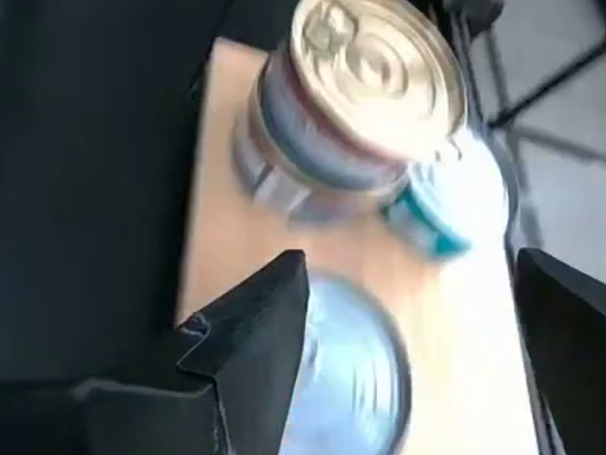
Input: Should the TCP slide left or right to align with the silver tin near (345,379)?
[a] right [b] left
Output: [b]
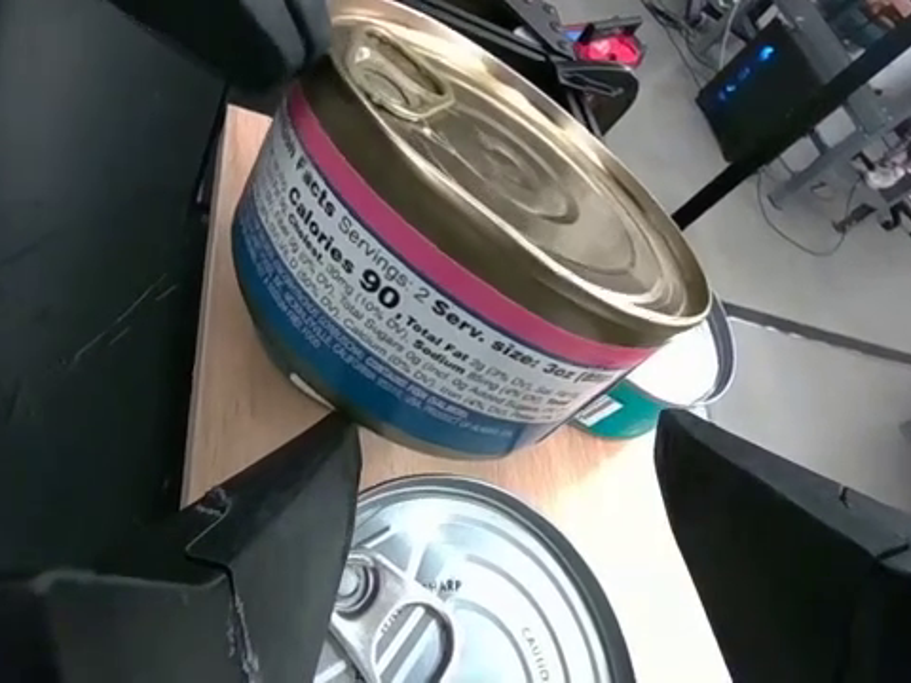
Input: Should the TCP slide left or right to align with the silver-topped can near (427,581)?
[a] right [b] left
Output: [b]
